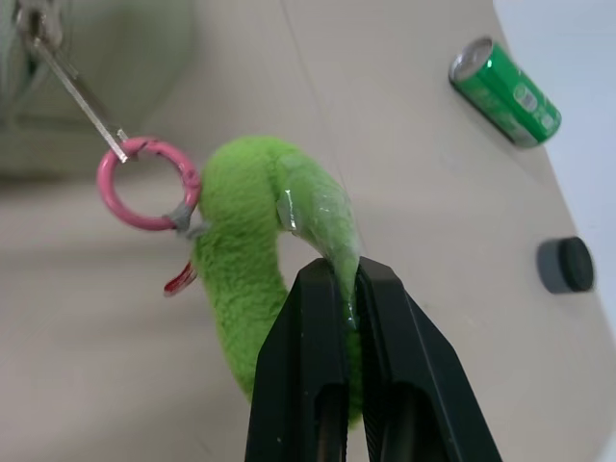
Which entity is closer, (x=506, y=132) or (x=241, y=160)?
(x=241, y=160)

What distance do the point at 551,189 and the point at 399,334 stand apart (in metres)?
0.540

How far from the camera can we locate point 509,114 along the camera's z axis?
1.399 feet

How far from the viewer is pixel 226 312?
3.60 inches

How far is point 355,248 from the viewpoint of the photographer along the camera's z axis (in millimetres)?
87

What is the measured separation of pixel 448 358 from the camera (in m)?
0.064

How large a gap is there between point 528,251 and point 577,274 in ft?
0.198

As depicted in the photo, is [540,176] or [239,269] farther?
[540,176]

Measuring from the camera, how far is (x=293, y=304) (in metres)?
0.075

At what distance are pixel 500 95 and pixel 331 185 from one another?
39.4cm

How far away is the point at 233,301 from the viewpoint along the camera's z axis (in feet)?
0.301

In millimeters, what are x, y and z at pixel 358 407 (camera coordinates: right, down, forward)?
(10, 33, 72)

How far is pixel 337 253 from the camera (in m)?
0.085

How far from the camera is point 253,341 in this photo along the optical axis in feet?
0.282

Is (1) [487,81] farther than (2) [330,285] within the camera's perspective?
Yes

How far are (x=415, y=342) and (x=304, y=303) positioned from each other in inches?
0.80

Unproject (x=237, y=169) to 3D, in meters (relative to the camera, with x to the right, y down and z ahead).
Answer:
(-0.017, -0.016, 0.098)

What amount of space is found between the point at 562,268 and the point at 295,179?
442 mm

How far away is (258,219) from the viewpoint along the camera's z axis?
0.316 feet

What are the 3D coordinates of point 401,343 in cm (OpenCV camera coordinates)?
(1.6, 1.9, 6.4)

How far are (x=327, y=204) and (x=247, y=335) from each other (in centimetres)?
3.6

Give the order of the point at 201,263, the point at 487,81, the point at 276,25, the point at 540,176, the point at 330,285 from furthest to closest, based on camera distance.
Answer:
the point at 540,176 > the point at 487,81 > the point at 276,25 > the point at 201,263 > the point at 330,285

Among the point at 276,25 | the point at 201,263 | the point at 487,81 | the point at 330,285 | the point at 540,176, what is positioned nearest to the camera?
the point at 330,285
